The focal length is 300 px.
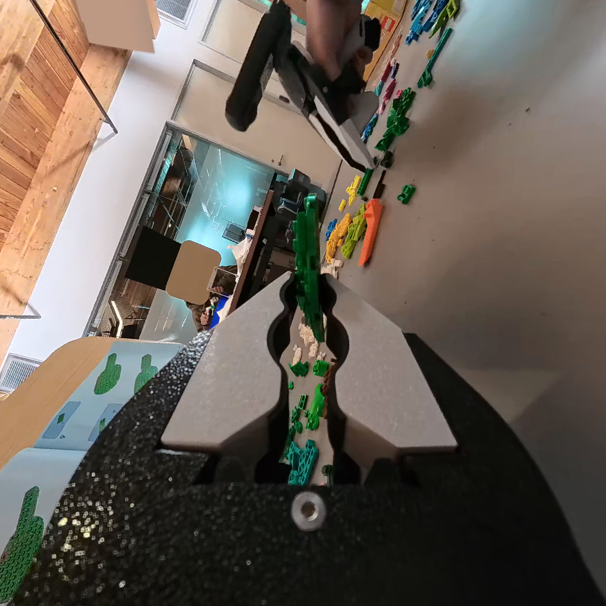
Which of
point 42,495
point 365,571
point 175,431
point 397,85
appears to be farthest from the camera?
point 397,85

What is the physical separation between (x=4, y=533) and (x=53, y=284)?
4114mm

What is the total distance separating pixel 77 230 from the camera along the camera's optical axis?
11.657 ft

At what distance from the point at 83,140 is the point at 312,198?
470.3 cm

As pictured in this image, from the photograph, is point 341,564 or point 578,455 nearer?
point 341,564

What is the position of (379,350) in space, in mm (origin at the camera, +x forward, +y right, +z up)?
(88, 23, -14)

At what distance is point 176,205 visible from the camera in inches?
158.53

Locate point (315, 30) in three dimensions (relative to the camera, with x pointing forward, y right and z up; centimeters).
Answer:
(30.7, 1.3, 28.1)

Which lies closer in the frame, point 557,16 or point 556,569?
point 556,569

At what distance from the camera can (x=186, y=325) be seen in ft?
12.614

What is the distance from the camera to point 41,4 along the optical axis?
2461 millimetres

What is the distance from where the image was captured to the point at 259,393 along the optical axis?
0.244 ft

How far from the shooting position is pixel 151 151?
3805 millimetres

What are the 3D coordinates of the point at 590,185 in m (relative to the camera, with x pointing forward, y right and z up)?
(0.105, 0.102, 0.042)

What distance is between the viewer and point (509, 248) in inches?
5.13

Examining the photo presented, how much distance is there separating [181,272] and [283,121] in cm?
358.6

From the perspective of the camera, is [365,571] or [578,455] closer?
[365,571]

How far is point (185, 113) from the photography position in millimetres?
3974

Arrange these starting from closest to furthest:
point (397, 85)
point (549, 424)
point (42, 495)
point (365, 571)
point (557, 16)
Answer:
point (365, 571)
point (549, 424)
point (557, 16)
point (42, 495)
point (397, 85)

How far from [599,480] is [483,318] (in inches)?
2.65

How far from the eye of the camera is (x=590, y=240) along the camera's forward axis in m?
0.099

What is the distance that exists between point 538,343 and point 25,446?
540mm

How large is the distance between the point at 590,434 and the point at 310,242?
0.103 m
